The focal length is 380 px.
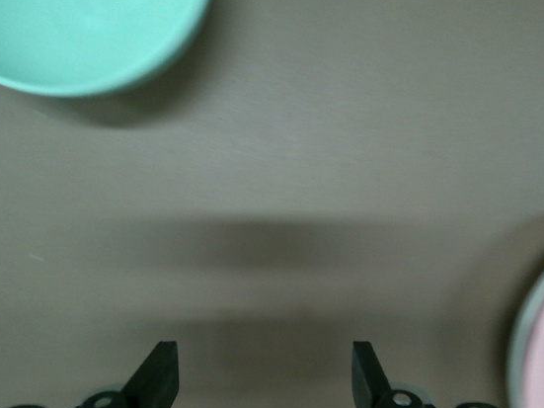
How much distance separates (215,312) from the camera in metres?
0.232

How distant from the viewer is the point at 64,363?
9.13 inches

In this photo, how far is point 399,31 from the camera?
0.223 m

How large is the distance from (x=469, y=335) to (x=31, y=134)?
0.291m

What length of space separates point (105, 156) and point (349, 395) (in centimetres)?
20.8

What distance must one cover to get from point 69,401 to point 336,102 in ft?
0.792

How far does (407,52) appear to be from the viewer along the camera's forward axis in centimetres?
22.4

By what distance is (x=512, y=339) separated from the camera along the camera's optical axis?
0.233 meters

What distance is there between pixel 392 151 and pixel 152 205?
14.6cm

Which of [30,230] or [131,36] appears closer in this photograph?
[131,36]

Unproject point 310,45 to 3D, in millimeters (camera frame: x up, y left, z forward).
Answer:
(92, -22, 222)

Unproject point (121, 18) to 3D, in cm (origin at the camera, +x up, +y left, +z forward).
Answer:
(9.8, 7.9, 20.7)

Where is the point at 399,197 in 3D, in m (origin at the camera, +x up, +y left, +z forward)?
(0.004, -0.077, 0.229)

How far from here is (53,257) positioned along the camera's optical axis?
0.228 metres

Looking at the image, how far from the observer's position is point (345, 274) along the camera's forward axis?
23.2 cm

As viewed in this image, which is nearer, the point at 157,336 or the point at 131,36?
the point at 131,36

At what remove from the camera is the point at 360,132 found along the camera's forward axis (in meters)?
0.227

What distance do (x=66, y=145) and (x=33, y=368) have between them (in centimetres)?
13.5

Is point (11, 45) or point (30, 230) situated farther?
point (30, 230)

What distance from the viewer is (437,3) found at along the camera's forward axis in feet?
0.731

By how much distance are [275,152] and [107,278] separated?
125 millimetres
